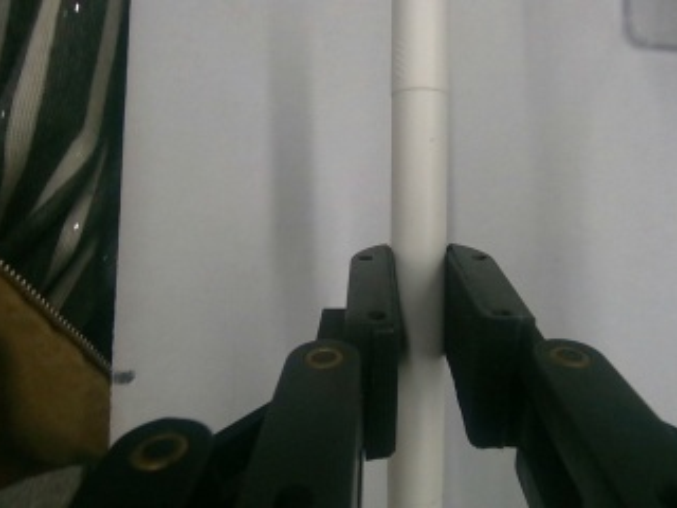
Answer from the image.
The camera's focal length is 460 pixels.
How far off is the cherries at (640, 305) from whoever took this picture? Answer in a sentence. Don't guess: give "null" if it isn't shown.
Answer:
null
Point to a white pen, then give the depth in cm. Don't guess: give "null" if it isn't shown.
Answer:
(422, 159), 9.1 cm
which one closer to camera, the spot at pixel (428, 30) or the spot at pixel (41, 369)? Answer in a sentence.
Answer:
The spot at pixel (428, 30) is closer.
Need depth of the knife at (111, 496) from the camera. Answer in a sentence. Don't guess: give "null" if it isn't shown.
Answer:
null
What's farther from the viewpoint: the spot at pixel (538, 121) or the can at (263, 313)? Answer in a sentence. Don't guess: give "null" if it isn't shown.
Answer:
null
Give the depth of the spot at pixel (661, 367) relative to the camera. Answer in a sentence.
Answer:
The spot at pixel (661, 367) sits about 16.4 cm away.
